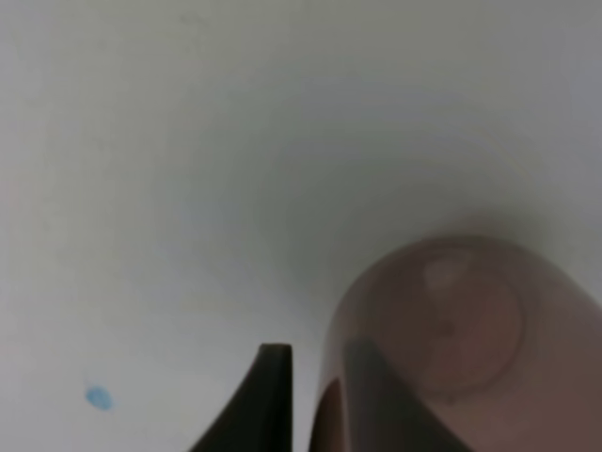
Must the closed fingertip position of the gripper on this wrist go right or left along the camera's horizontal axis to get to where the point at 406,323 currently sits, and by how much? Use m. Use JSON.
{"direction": "right", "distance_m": 0.025}

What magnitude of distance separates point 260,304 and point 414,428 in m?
0.078

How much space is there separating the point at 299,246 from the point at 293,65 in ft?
0.152

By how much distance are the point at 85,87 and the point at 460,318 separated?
11.4 cm

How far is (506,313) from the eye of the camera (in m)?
0.157

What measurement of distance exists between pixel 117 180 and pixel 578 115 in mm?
118

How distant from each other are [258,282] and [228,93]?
50mm

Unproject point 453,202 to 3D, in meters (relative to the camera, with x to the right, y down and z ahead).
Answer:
(0.041, -0.007, 0.151)

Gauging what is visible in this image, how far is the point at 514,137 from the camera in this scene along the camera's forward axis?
14.6 cm

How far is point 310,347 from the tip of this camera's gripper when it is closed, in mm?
41

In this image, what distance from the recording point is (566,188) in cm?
15.1

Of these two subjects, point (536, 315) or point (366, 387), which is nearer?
point (366, 387)

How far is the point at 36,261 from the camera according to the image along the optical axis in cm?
15.1

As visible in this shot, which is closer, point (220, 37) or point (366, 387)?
point (366, 387)

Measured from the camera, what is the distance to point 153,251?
151 millimetres

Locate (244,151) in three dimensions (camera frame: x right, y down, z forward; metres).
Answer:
(-0.014, -0.020, 0.144)

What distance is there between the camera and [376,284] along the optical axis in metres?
0.155

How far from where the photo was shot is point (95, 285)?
15.3 centimetres

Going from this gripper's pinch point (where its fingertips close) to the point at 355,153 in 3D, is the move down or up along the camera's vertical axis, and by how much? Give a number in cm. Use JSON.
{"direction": "up", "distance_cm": 5.0}

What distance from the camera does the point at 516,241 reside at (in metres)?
0.154

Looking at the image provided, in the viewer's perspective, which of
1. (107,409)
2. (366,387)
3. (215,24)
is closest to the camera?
(366,387)

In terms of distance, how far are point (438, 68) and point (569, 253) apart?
0.205ft

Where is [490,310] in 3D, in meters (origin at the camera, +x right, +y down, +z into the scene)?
(0.053, 0.022, 0.157)

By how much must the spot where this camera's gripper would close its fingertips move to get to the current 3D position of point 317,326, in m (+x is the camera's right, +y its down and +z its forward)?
(0.000, -0.004, 0.039)

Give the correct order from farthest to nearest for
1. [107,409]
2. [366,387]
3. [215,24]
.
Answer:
[107,409], [215,24], [366,387]

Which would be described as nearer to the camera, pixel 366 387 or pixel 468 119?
pixel 366 387

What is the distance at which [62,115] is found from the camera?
140 millimetres
